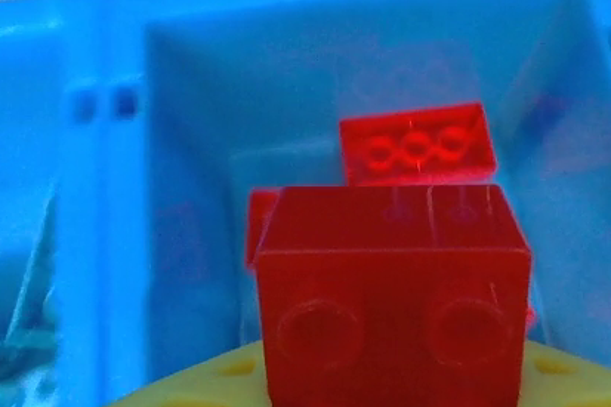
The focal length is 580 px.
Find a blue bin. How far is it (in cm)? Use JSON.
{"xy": [167, 99], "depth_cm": 17.3}
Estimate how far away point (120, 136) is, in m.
0.152
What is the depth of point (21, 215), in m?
0.249
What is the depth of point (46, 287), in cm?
22.4
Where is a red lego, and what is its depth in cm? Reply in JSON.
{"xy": [394, 287], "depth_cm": 5.8}
